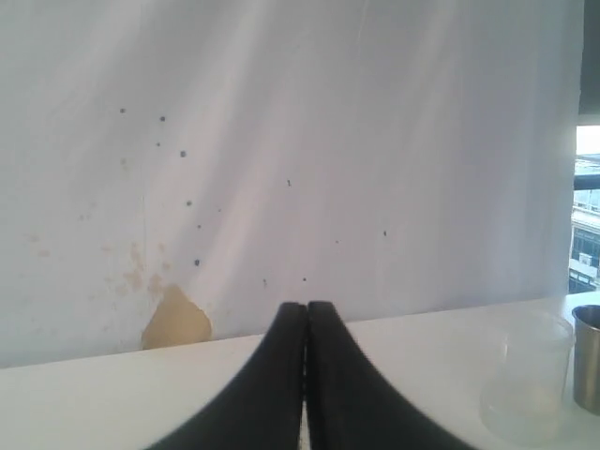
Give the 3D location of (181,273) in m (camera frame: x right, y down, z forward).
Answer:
(-0.200, 0.117, 0.787)

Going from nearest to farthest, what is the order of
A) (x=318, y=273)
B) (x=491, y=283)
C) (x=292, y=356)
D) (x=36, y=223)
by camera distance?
(x=292, y=356) < (x=36, y=223) < (x=318, y=273) < (x=491, y=283)

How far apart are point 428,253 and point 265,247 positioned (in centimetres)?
32.0

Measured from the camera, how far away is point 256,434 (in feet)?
0.205

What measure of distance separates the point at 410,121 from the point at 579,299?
53.1 cm

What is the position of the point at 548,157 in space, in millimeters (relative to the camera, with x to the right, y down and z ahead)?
(498, -94, 928)

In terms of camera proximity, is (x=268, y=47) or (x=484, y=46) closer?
(x=268, y=47)

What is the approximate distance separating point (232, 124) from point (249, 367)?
709 mm

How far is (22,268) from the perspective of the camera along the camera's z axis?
0.726 m

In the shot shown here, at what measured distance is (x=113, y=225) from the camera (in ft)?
2.457

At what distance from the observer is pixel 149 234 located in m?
0.765

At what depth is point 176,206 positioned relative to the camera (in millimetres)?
767

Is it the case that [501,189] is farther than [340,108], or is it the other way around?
[501,189]

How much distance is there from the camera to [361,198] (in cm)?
83.5

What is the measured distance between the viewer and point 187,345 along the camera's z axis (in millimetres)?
794

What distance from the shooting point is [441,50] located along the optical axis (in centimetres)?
83.5

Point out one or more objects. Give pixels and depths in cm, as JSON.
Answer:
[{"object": "frosted whitish cup", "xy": [528, 378], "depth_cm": 52.7}, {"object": "steel tumbler", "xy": [589, 358], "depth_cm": 58.8}]

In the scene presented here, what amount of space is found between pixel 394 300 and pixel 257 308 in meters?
0.265
